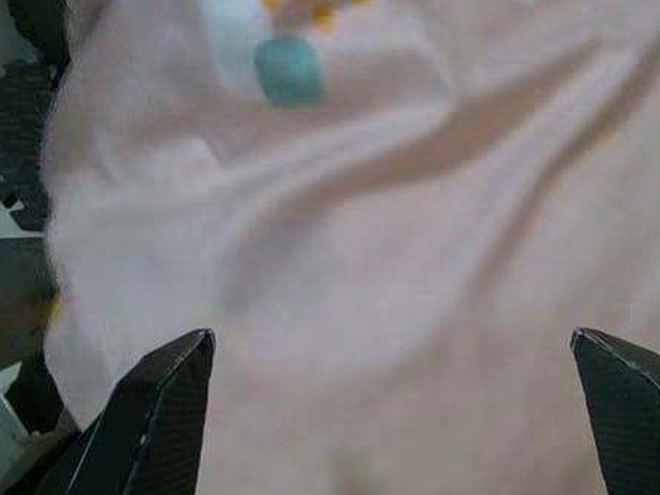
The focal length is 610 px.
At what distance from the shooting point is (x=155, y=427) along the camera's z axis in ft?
0.265

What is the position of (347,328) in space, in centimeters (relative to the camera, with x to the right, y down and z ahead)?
(0.5, 2.5, 18.2)

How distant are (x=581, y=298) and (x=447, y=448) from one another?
0.063 metres

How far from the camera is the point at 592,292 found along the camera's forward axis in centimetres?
18.9

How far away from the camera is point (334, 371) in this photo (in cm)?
17.8

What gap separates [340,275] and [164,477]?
0.369 feet

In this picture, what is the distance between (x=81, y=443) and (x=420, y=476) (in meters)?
0.124

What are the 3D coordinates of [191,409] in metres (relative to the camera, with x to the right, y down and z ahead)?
(-0.022, 0.026, 0.096)

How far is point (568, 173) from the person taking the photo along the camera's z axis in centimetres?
19.8

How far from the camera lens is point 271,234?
0.630ft

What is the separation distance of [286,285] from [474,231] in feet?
0.201

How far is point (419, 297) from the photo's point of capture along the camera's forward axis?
184 mm

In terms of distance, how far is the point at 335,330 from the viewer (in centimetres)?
18.2

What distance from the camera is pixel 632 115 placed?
0.207 metres

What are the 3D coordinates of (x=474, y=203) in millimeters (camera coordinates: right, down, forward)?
(46, -14, 193)

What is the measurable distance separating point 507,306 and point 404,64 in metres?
0.084

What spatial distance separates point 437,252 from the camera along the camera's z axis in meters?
0.188

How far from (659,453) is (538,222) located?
12.0cm
